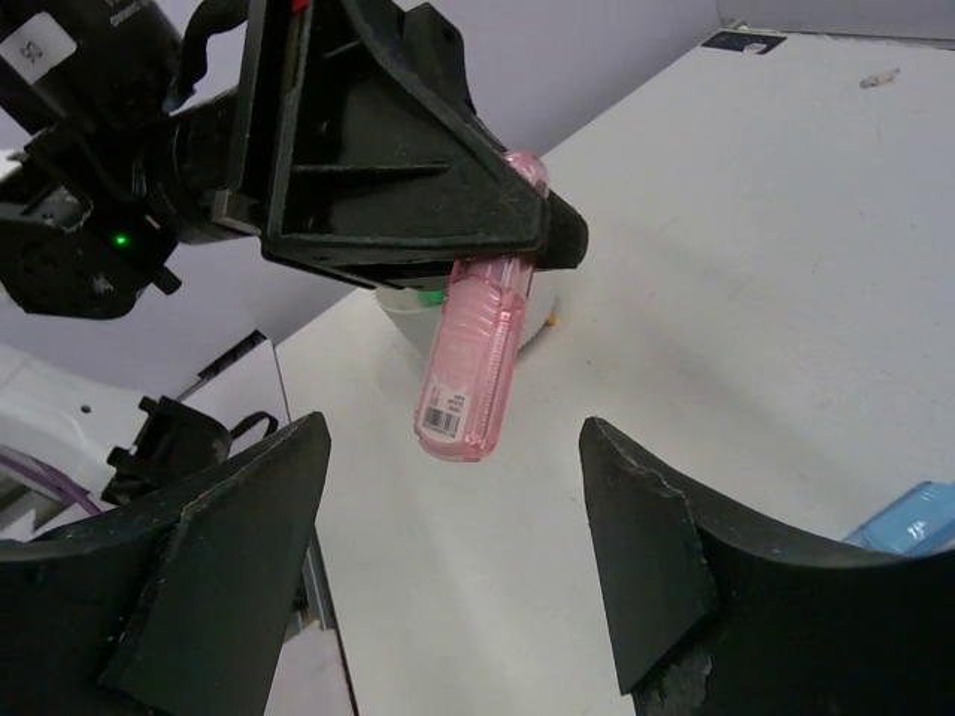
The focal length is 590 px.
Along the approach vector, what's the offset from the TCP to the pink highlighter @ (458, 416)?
0.006 meters
